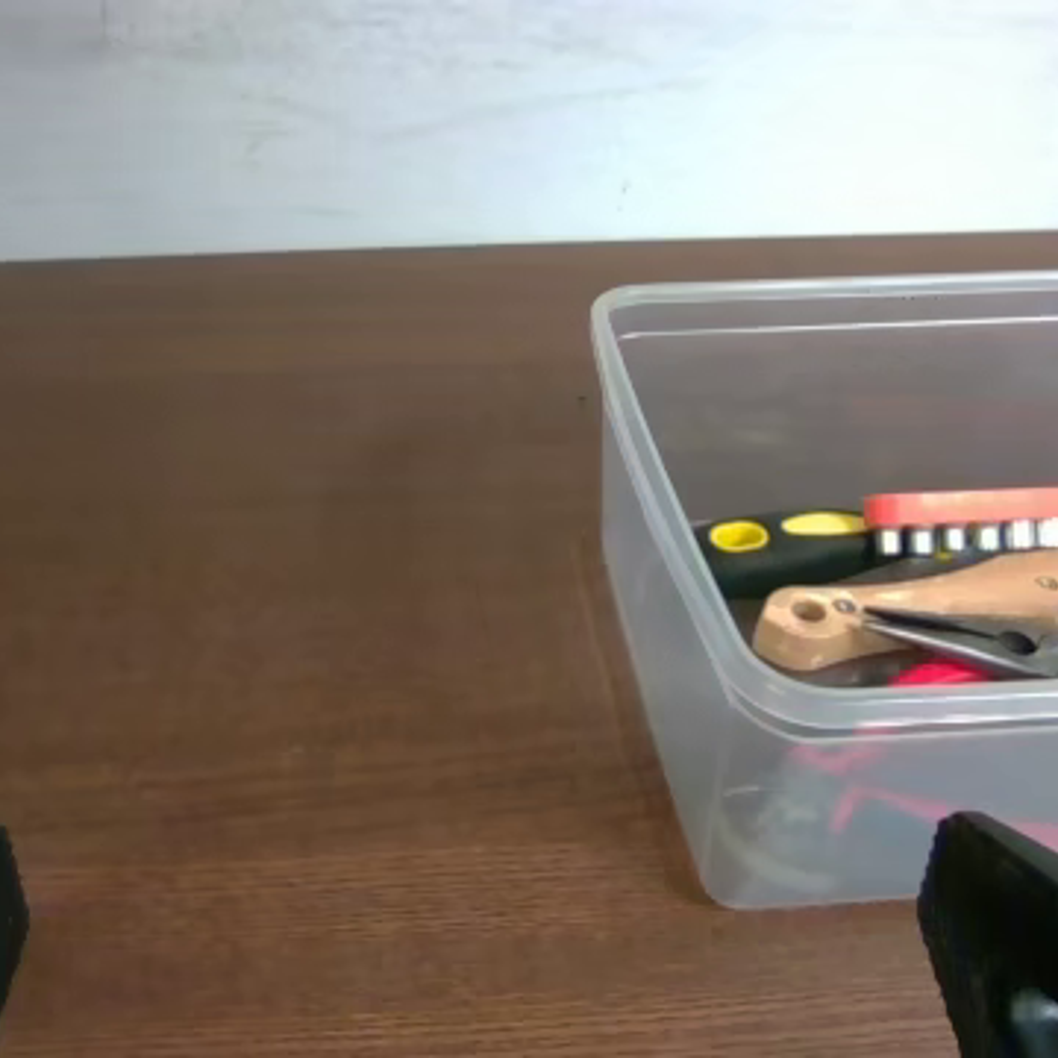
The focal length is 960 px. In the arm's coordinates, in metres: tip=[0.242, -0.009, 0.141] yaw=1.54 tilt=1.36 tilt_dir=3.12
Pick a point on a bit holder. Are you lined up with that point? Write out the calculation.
Bit holder: pixel (1021, 512)
Spot straight below the gripper: below the picture
Gap right in the picture ≈ 0.189 m
Gap up in the picture ≈ 0.213 m
Picture right, in the arm's axes = (cos(yaw), sin(yaw)) = (cos(1.54), sin(1.54)) = (0.031, 1.000)
Picture up, in the arm's axes = (-sin(yaw), cos(yaw)) = (-1.000, 0.031)
Move = gap right · picture right + gap up · picture up = 0.189 · (0.031, 1.000) + 0.213 · (-1.000, 0.031) = (-0.207, 0.196) m
Goal = tip + move = (0.242, -0.009) + (-0.207, 0.196) = (0.035, 0.187) m
Length of the move = √((-0.207)² + 0.196²) = 0.285 m
Lined up (within 0.02 m)? 0.285 ≥ 0.02, so no
